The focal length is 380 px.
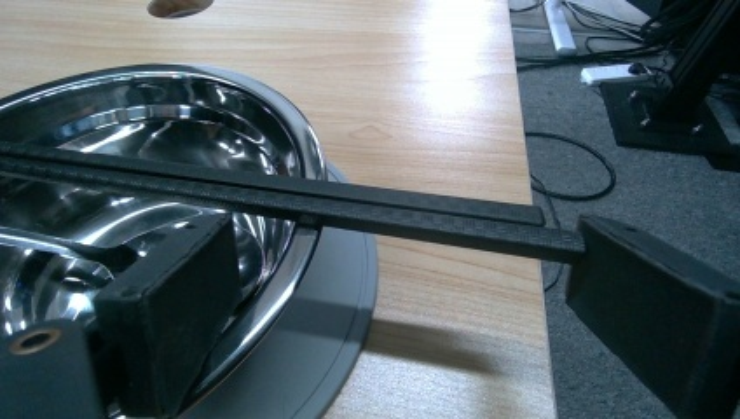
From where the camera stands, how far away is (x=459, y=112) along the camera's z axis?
20.6 cm

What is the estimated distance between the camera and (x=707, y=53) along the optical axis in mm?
966

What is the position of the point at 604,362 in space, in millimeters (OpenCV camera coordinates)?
(454, 296, 726)

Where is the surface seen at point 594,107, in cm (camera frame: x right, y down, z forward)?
(72.2, -32.6, 121.0)

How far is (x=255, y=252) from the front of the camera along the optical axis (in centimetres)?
13.2

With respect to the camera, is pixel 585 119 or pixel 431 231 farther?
pixel 585 119

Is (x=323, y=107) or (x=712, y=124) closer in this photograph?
(x=323, y=107)

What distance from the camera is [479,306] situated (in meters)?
0.137

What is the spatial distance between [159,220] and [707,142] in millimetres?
1408

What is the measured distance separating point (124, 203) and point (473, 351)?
5.73 inches

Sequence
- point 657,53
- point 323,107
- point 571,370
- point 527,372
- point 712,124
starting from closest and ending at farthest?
point 527,372, point 323,107, point 571,370, point 712,124, point 657,53

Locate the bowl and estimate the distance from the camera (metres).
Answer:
[175, 149], 0.154 metres

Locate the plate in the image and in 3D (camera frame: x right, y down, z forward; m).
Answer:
(344, 295), at (-0.009, 0.031, 0.136)

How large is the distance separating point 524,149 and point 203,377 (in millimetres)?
172

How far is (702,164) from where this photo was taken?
1044 mm

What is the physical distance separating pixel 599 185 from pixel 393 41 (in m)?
0.960

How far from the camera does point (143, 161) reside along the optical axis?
0.095 meters

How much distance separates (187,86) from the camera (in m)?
0.146

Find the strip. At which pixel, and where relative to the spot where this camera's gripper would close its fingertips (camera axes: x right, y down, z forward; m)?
(288, 198), offset (-0.030, -0.009, -0.015)

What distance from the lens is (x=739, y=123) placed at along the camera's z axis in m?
1.130
